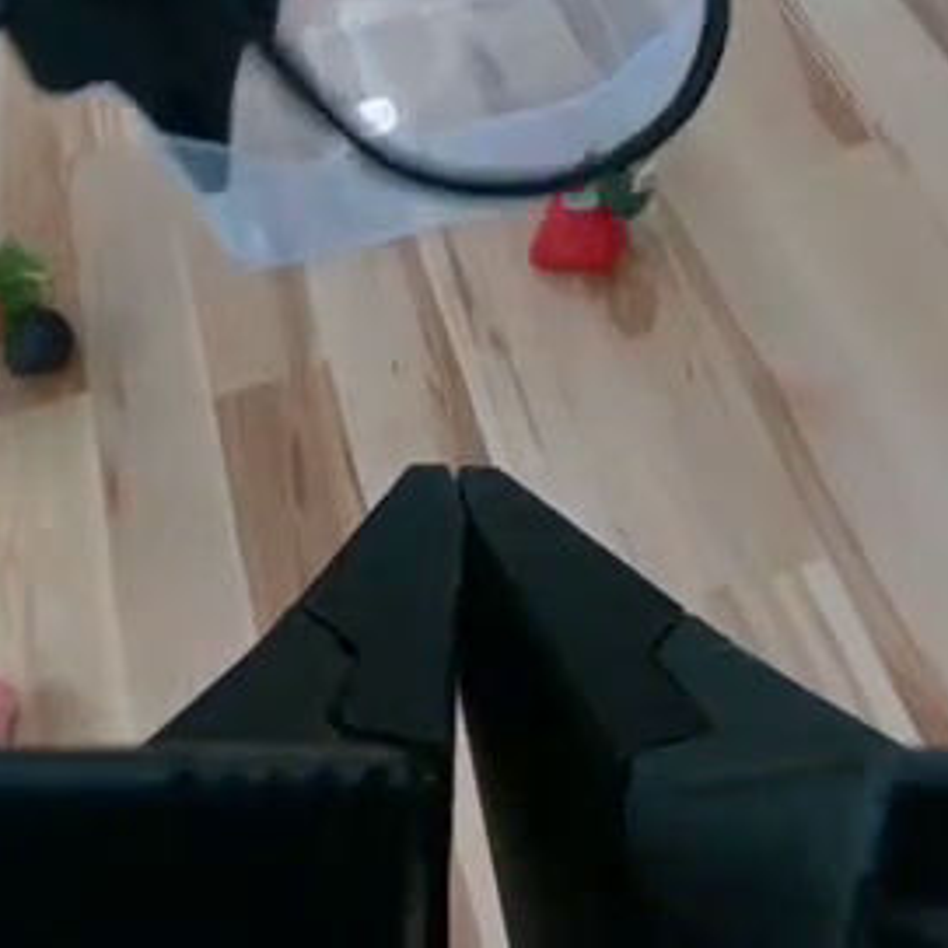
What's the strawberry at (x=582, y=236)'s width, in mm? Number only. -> 31
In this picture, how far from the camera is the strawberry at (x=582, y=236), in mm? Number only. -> 399
